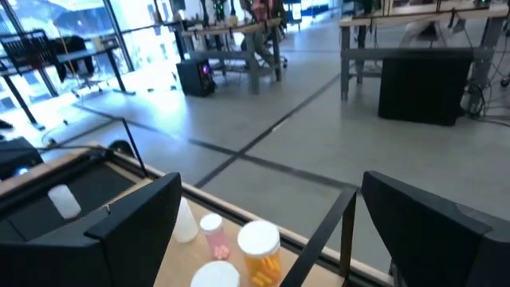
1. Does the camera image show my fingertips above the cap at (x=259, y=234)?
Yes.
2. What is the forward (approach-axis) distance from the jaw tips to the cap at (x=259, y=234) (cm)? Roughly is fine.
Counting only the direction the gripper points, the cap at (x=259, y=234) is ahead of the jaw tips by 14 centimetres.
